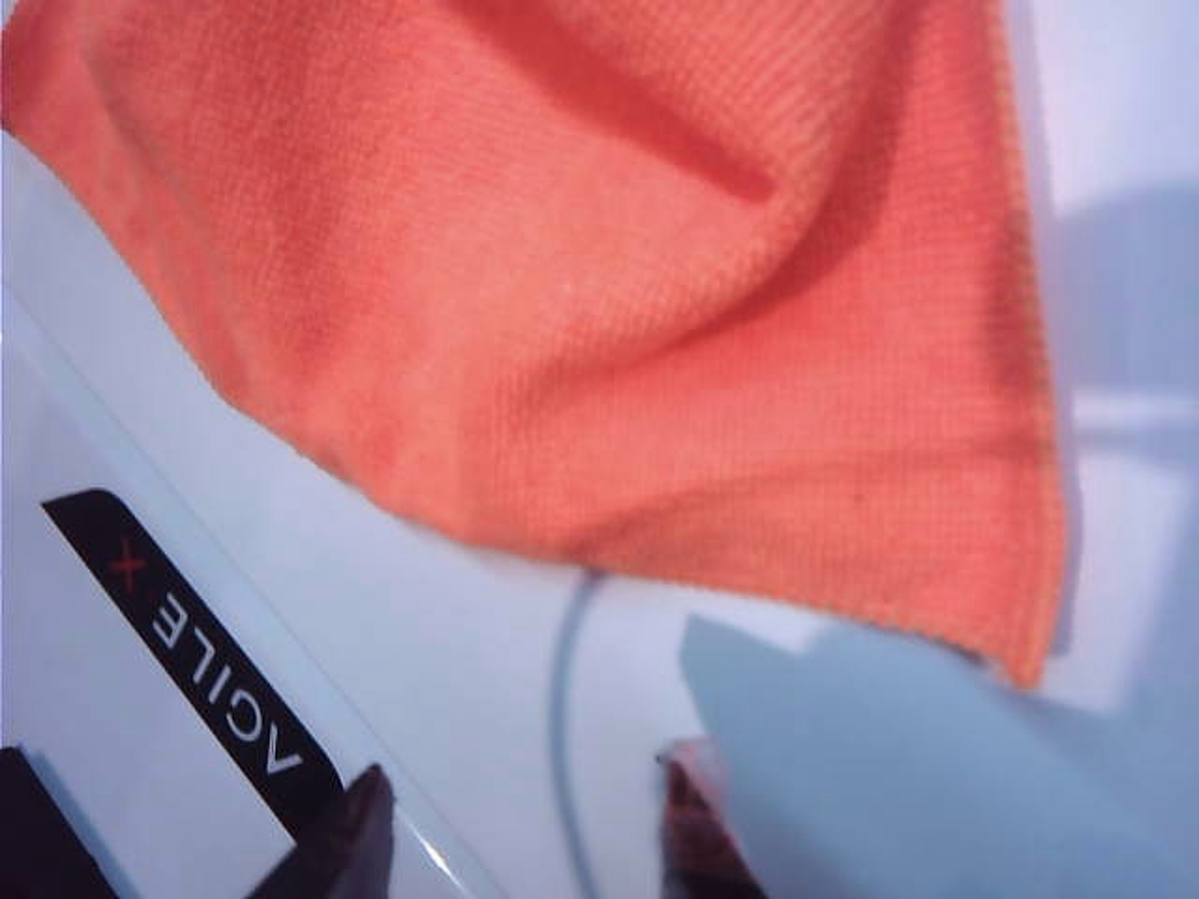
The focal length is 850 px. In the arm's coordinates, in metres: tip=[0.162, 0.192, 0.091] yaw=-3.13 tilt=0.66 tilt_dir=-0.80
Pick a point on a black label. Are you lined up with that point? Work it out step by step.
Black label: at (197, 639)
Where the gripper would land, going straight down: (731, 633)
Gap right in the image ≈ -0.145 m
Gap up in the image ≈ -0.025 m
Image right, in the arm's axes = (cos(yaw), sin(yaw)) = (cos(-3.13), sin(-3.13)) = (-1.000, -0.012)
Image up, in the arm's axes = (-sin(yaw), cos(yaw)) = (0.012, -1.000)
Move = gap right × image right + gap up × image up = -0.145 × (-1.000, -0.012) + (-0.025) × (0.012, -1.000) = (0.145, 0.027) m
New position = tip + move = (0.162, 0.192) + (0.145, 0.027) = (0.307, 0.219) m
Distance to move = √(0.145² + 0.027²) = 0.147 m
Lined up (within 0.02 m)? 0.147 ≥ 0.02, so no
